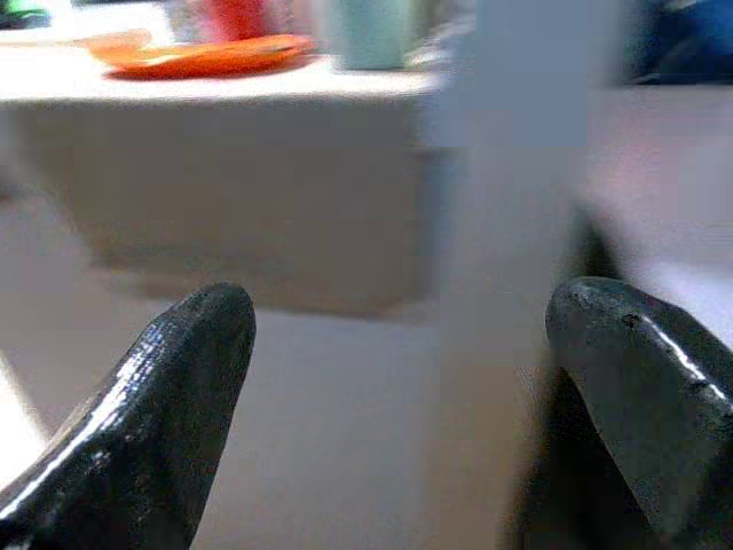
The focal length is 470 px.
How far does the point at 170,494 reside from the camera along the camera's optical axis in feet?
0.209

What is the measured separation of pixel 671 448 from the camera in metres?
0.068

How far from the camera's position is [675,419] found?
6.7 cm

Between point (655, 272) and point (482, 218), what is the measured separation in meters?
0.112

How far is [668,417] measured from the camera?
68mm

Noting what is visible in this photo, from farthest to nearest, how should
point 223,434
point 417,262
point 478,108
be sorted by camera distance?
1. point 417,262
2. point 478,108
3. point 223,434

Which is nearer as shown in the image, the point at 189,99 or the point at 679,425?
the point at 679,425

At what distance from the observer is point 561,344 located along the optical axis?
3.86 inches

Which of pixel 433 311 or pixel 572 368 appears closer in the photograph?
pixel 572 368

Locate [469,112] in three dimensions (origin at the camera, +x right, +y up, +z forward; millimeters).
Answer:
(63, 95, 282)

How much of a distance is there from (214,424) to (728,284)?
0.245 meters

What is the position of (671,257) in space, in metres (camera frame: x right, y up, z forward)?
(0.163, 0.006, 0.246)

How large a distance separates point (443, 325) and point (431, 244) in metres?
0.074

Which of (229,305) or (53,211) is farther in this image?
(53,211)

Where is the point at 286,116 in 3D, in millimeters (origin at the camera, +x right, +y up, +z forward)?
(-53, 101, 305)

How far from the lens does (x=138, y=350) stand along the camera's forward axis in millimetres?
68

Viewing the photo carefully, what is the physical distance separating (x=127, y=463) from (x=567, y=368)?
82 millimetres

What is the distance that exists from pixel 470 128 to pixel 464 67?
0.118 feet

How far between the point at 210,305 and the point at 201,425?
21 mm

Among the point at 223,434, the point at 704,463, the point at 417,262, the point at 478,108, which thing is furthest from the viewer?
the point at 417,262

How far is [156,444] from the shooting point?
0.060 meters

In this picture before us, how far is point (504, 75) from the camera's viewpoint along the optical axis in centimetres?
26.9

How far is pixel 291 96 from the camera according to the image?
0.300 meters
